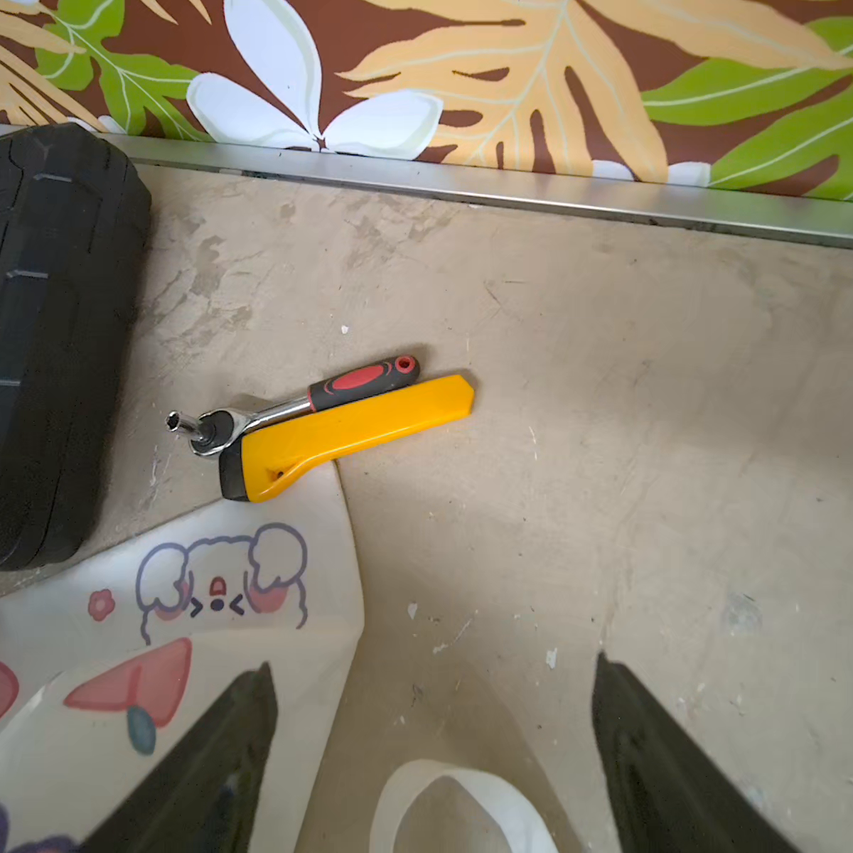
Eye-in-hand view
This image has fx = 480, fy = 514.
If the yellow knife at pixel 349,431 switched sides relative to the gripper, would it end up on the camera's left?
no

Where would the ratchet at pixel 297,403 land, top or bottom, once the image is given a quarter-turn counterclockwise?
bottom

